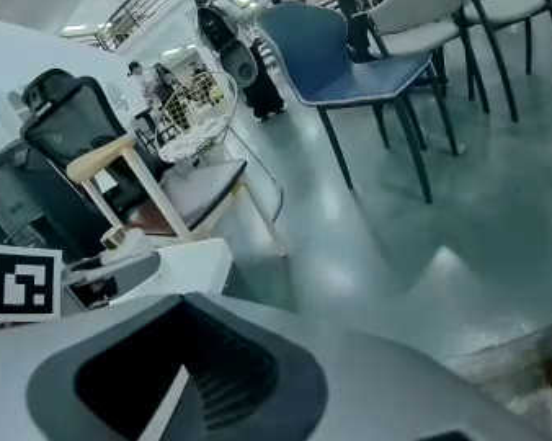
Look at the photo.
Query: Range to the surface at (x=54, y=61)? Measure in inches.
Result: 77.4 inches.
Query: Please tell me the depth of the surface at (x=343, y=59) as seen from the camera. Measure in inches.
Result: 39.2 inches.
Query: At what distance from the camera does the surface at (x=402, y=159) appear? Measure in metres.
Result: 1.149 metres.
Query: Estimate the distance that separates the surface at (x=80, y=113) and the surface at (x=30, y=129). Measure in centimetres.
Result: 29.1 centimetres.
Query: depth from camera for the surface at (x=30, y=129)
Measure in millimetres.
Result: 705 millimetres.
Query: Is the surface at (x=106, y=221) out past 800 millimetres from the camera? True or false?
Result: True.
